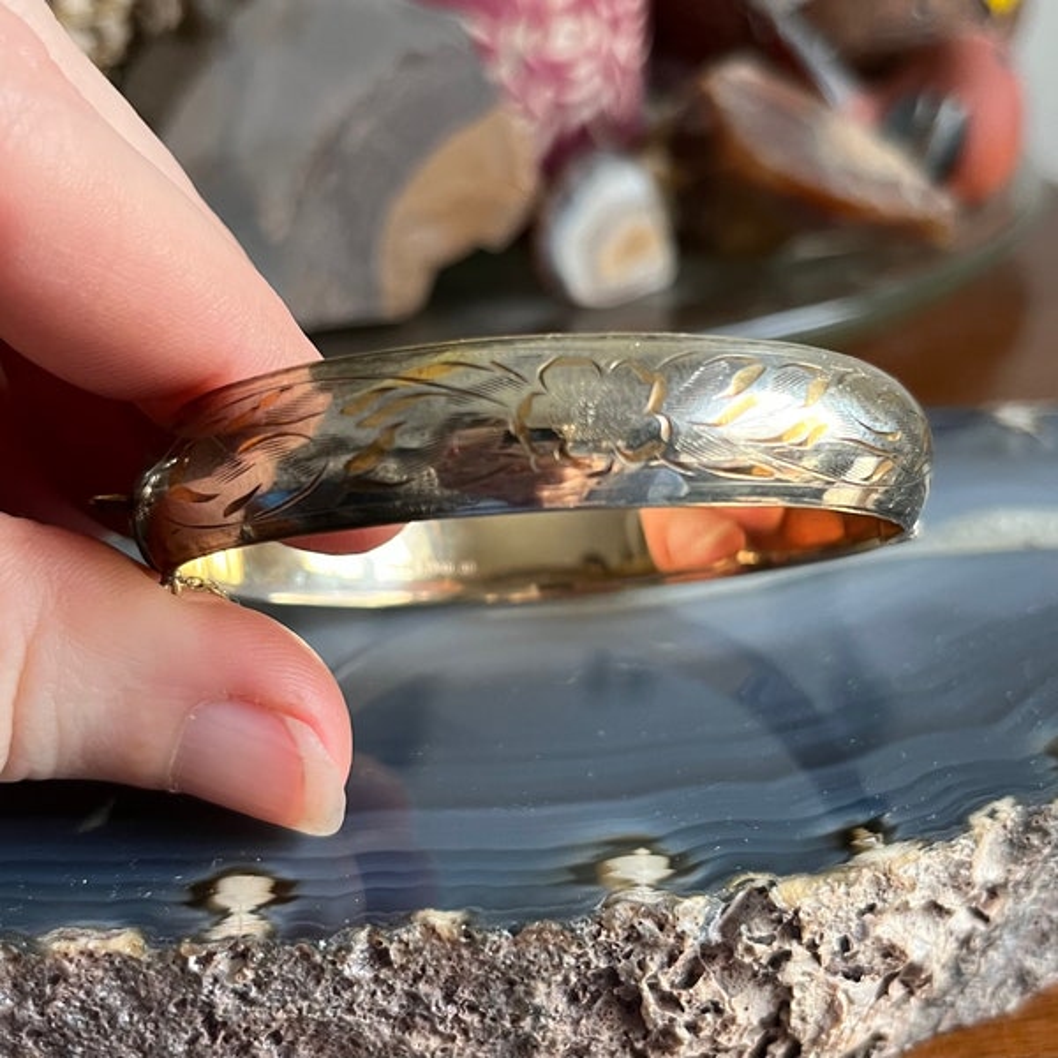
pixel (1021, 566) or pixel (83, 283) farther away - Pixel (1021, 566).
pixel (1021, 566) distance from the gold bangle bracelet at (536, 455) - 70 mm.
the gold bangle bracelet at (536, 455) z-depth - 160 mm.
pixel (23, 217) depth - 167 mm.
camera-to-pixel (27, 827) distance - 176 mm.
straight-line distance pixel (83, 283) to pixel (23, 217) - 8 mm.
